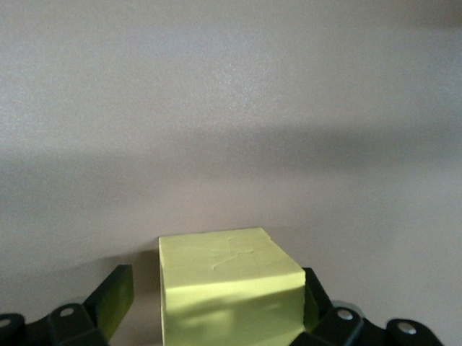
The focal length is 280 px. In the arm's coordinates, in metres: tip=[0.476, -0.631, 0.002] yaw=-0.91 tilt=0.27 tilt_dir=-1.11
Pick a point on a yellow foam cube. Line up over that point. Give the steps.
Yellow foam cube: pixel (229, 287)
Where the gripper would land: (215, 281)
Error right in the picture ≈ -0.003 m
Error up in the picture ≈ 0.021 m (as if seen from straight overhead; perspective puts the point's pixel below the landing spot)
Picture right, in the arm's axes = (cos(yaw), sin(yaw)) = (cos(-0.91), sin(-0.91)) = (0.614, -0.790)
Picture up, in the arm's axes = (-sin(yaw), cos(yaw)) = (0.790, 0.614)
Move = error right · picture right + error up · picture up = -0.003 · (0.614, -0.790) + 0.021 · (0.790, 0.614) = (0.015, 0.015) m
Target = tip + move = (0.476, -0.631) + (0.015, 0.015) = (0.491, -0.616) m
Distance to move = √(0.015² + 0.015²) = 0.021 m
Lined up before moving (within 0.02 m)? 0.021 ≥ 0.02, so no
